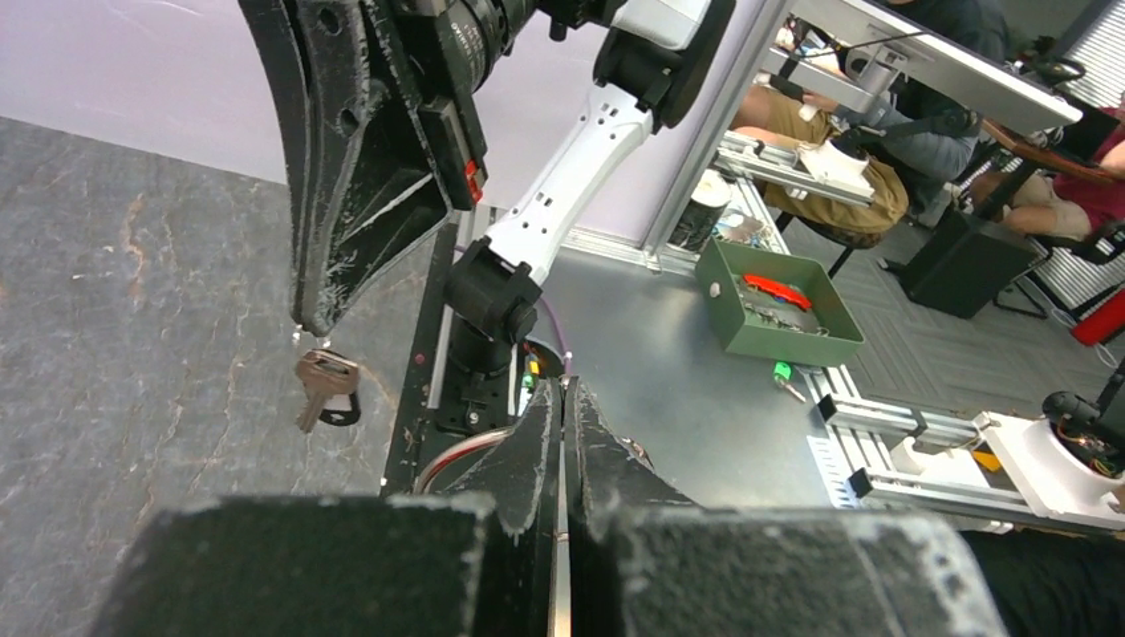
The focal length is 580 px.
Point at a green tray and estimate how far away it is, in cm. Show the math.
Pixel: (751, 337)
Endpoints: (703, 291), (856, 324)
Size in pixels = √((856 − 703)² + (324 − 291)²) = 157 px
True size ≈ 22.8 cm
Distance from the camera = focal length × true size / size in pixels = 580 × 22.8 / 157 = 84.2 cm
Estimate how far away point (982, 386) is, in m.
2.54
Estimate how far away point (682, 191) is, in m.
0.83
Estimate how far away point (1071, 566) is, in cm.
73.7
